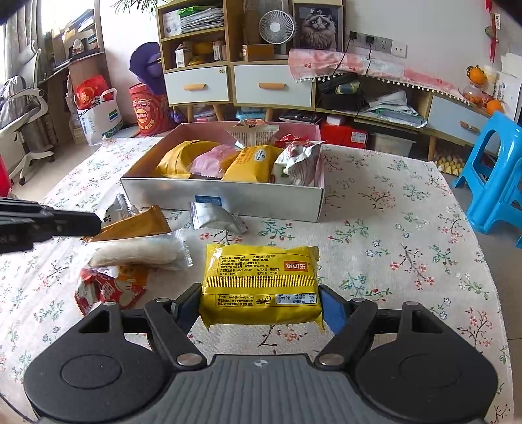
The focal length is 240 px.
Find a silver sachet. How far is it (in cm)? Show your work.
Pixel: (215, 217)
Edges: (216, 228), (219, 205)
Size in the image = √((219 - 216)² + (228 - 205)²) = 23 px
Physical size ≈ 2.5 cm
Depth = focal length · physical size / size in the image = 240 · 2.5 / 23 = 26.1 cm
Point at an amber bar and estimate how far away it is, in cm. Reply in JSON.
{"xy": [136, 225], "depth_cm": 24.2}
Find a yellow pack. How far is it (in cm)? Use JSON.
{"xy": [261, 284], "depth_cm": 13.1}
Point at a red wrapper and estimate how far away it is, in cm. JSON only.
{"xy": [104, 287], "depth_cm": 17.4}
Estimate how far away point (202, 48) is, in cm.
100.6
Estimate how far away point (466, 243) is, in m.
0.236
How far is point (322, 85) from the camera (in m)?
0.896
